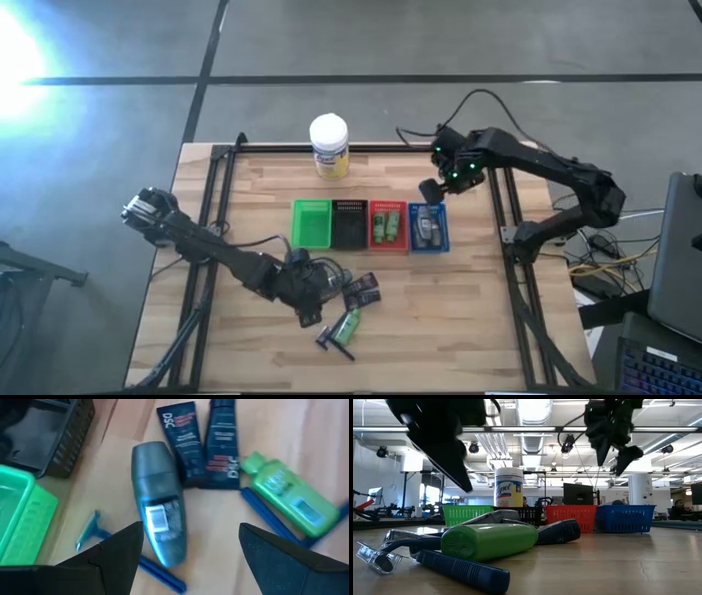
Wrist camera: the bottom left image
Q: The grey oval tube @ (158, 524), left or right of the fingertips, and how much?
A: I'd say 2.6 centimeters to the left.
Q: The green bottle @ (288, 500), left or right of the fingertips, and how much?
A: I'd say 9.8 centimeters to the right.
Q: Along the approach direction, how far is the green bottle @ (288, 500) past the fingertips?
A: Still 6.1 centimeters.
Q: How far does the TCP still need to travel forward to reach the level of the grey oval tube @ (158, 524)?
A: Estimated 4.1 centimeters.
